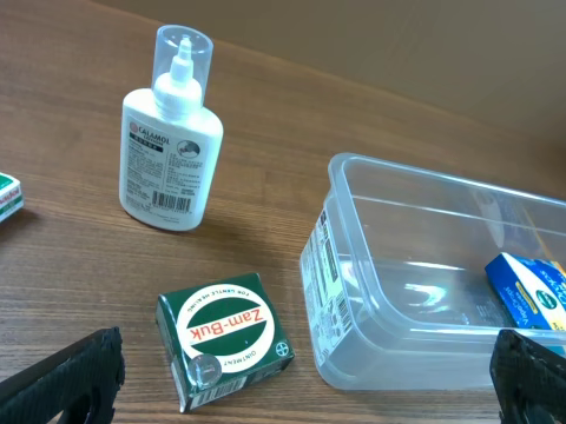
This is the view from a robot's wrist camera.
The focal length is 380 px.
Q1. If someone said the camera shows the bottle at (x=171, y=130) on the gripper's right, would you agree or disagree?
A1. Disagree

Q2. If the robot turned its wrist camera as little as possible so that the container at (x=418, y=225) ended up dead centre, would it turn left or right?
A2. Right

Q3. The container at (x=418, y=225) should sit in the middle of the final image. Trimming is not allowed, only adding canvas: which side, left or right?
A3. Right

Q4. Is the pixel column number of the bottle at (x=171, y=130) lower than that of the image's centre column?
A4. Yes

